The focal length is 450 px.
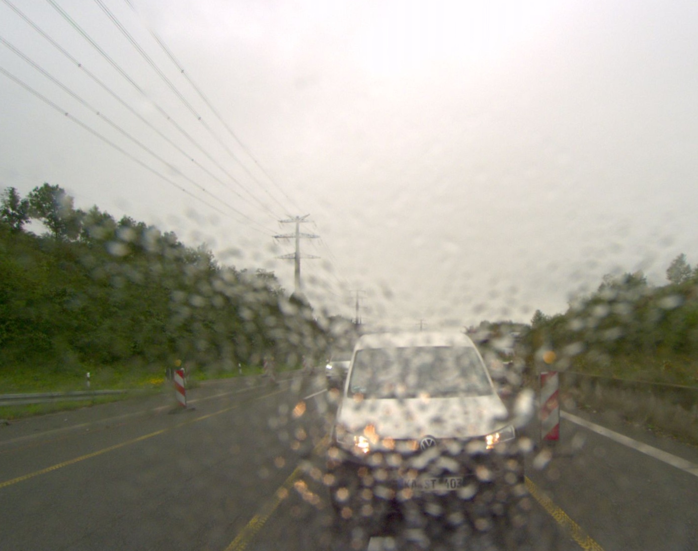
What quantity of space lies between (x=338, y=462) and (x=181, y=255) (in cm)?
6533

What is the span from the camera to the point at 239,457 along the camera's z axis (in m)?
7.26

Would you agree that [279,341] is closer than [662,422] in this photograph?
No

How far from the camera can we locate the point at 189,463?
6925 millimetres

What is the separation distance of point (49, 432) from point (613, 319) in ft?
252

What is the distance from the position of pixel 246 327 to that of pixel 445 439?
4960 cm

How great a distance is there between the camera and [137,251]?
5798 cm

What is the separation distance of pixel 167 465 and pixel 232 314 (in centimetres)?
4865

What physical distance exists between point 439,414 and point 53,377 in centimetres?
3027

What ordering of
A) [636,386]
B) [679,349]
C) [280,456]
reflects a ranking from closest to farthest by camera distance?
[280,456] → [636,386] → [679,349]

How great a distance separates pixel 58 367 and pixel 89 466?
83.0ft

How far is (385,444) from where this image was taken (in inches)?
141

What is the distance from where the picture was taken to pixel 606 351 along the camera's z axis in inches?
2601

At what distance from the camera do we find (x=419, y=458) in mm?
3394

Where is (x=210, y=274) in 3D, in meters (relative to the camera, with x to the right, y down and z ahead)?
(-18.92, 0.25, 66.34)

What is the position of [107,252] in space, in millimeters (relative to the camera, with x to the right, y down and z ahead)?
(-22546, -1773, 46278)

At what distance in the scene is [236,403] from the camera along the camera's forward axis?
15.7m

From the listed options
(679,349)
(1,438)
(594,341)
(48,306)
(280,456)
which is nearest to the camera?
(280,456)

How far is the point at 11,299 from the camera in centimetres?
2935

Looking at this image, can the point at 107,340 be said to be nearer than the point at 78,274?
Yes

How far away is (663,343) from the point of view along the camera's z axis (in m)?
53.9

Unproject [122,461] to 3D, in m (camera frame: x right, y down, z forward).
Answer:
(-3.69, 3.07, 7.38)
